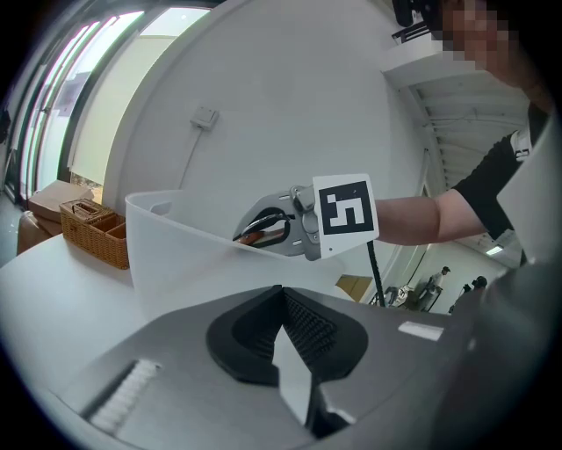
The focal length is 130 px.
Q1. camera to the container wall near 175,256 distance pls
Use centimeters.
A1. 13.0 centimeters

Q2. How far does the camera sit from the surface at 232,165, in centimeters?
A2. 51.1 centimeters

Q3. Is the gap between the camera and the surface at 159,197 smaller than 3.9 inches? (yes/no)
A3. No

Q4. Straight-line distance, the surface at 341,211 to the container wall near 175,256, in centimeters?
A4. 19.6 centimeters

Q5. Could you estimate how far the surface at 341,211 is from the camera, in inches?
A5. 5.3 inches

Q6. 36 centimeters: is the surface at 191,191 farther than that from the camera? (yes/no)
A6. Yes

